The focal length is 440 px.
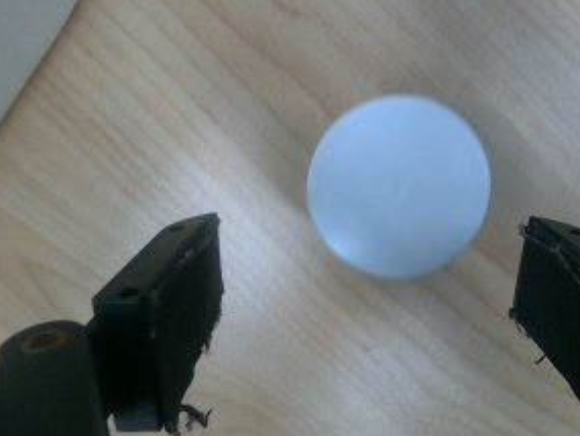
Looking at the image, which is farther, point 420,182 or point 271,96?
point 271,96

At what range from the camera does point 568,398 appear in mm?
156

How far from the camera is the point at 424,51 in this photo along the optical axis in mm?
140

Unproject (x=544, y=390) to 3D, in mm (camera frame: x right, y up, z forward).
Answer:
(95, -64, 156)

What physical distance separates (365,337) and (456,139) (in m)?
0.090

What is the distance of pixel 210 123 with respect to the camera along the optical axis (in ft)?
0.496

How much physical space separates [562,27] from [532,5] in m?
0.012

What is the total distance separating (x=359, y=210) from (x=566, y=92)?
0.093 m

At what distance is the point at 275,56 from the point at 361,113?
6.3 cm

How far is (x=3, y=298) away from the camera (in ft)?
0.561

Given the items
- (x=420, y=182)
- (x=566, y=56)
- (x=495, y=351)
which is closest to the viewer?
(x=420, y=182)

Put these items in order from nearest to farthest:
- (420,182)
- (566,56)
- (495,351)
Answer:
(420,182) < (566,56) < (495,351)

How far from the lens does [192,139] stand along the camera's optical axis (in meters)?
0.153

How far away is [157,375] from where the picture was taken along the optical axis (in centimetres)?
7.1

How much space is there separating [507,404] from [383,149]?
0.403 ft

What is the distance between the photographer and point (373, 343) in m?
0.160

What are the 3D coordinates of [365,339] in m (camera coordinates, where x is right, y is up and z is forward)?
(0.028, -0.044, 0.159)

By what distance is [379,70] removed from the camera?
14.3 centimetres

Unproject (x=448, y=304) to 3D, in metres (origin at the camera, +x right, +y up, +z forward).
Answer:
(0.057, -0.031, 0.154)

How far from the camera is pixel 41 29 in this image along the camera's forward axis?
0.139m

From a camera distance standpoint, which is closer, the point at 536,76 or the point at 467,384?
the point at 536,76

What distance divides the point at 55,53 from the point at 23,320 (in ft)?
0.319

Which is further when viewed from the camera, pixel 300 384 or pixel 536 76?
pixel 300 384
